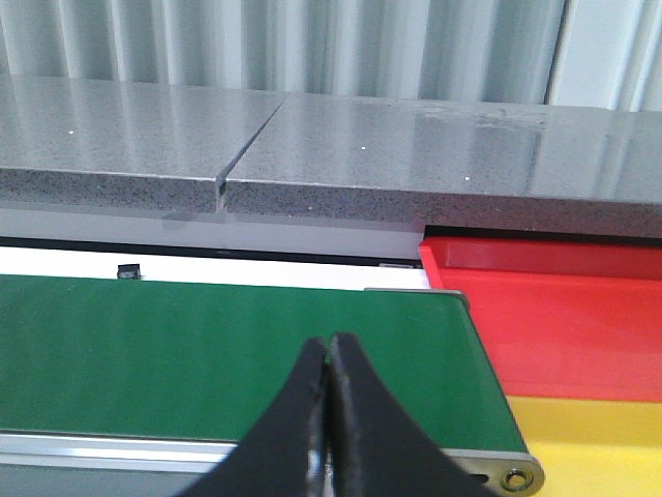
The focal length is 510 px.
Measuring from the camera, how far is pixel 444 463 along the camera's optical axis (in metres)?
0.068

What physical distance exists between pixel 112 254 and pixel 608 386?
488 millimetres

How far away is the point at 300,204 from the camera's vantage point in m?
0.532

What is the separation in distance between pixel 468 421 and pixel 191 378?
150 mm

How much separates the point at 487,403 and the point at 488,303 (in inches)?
9.26

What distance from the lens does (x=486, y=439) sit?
0.830 ft

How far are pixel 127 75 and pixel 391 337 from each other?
2.938 ft

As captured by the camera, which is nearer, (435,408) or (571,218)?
(435,408)

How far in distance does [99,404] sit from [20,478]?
0.049 m

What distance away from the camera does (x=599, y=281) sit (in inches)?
21.60

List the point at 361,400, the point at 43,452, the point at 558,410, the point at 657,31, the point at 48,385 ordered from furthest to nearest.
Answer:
the point at 657,31
the point at 558,410
the point at 48,385
the point at 43,452
the point at 361,400

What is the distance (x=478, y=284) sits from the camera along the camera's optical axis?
535 mm

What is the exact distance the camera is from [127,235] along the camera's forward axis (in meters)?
0.568

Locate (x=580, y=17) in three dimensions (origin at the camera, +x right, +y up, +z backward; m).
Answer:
(0.452, 0.392, -0.918)

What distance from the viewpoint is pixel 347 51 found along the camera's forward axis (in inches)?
37.99

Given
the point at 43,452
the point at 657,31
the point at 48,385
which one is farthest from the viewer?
the point at 657,31

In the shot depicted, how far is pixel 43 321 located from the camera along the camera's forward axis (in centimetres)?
32.7

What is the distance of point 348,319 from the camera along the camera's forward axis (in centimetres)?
34.4

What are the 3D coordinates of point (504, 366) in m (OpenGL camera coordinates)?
(0.141, -0.103, -0.411)

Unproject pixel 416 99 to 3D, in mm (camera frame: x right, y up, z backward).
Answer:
(173, 267, -996)

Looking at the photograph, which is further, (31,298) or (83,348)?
(31,298)

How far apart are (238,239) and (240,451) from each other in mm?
504

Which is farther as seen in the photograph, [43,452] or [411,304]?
[411,304]
